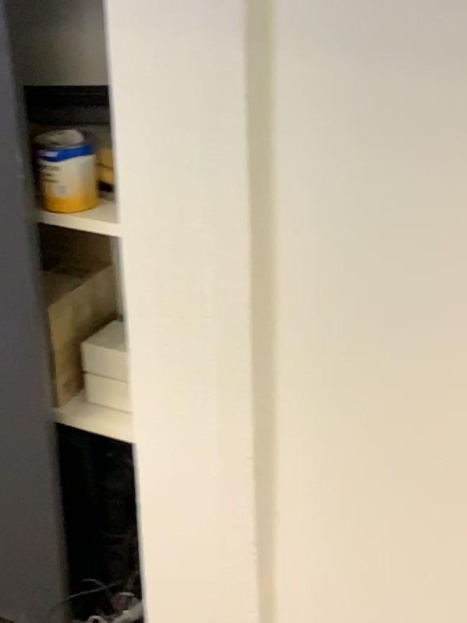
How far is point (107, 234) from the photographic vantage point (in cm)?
209

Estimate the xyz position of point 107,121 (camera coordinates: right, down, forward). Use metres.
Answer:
(-0.21, -0.32, 1.90)

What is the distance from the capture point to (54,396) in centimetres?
212

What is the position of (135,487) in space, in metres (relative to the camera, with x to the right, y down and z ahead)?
(-0.17, 0.29, 1.94)

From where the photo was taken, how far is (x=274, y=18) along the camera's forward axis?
148cm

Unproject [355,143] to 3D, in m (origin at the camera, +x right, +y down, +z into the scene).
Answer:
(0.16, -0.22, 1.50)

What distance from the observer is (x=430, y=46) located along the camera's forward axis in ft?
4.59

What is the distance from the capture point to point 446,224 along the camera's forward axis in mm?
1486

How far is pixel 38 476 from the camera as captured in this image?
2.13 meters

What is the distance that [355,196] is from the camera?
1535 millimetres

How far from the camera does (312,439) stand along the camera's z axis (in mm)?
1734

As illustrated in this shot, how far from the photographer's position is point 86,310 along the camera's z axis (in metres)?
2.10
